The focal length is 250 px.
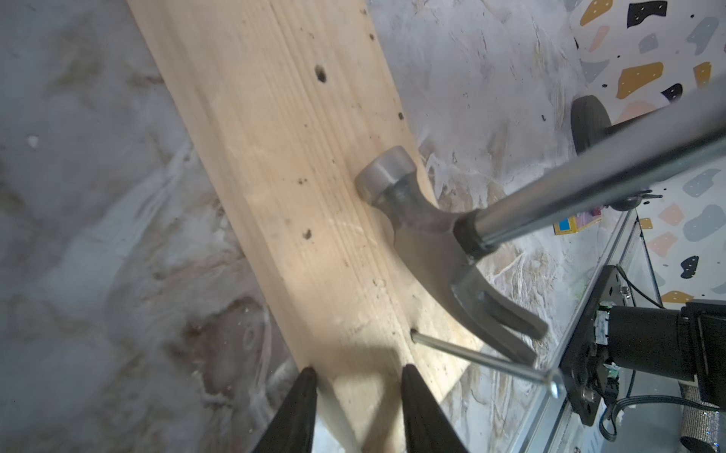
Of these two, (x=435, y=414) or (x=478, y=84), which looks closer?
(x=435, y=414)

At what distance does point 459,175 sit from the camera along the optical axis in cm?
19.5

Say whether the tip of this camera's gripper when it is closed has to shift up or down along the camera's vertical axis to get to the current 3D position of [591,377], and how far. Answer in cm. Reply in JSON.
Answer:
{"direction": "down", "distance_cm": 8.6}

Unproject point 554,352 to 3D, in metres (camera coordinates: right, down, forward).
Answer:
(0.192, 0.107, 0.249)

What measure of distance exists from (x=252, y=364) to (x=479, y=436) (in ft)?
0.547

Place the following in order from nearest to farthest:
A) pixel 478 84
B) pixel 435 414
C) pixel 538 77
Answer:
pixel 435 414 → pixel 478 84 → pixel 538 77

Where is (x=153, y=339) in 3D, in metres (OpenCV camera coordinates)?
(-0.072, 0.034, 0.089)

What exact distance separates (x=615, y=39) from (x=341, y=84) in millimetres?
574

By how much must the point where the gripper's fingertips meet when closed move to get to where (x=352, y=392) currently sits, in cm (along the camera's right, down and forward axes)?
(-0.2, 0.0, -0.8)

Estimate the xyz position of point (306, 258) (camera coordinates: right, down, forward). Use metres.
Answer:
(-0.017, 0.007, 0.086)

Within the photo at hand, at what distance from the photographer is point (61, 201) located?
81mm

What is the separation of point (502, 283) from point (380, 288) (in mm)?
161

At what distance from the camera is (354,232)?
95mm

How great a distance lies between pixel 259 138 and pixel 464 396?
19.0 centimetres

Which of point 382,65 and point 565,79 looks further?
point 565,79

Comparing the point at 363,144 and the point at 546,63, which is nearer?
the point at 363,144

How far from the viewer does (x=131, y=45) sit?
0.094 meters

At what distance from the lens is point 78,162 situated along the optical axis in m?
0.084

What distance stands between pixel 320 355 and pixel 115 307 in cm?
7.0

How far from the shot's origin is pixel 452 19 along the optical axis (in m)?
0.212

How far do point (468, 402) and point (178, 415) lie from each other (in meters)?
0.168

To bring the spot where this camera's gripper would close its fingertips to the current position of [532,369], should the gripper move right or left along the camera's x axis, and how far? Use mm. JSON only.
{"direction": "right", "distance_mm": 51}

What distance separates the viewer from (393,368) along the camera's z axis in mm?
96

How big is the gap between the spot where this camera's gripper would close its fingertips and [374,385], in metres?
0.007

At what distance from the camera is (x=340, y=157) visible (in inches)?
3.78

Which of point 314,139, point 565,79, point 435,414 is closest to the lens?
point 435,414

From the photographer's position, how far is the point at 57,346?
7.7cm
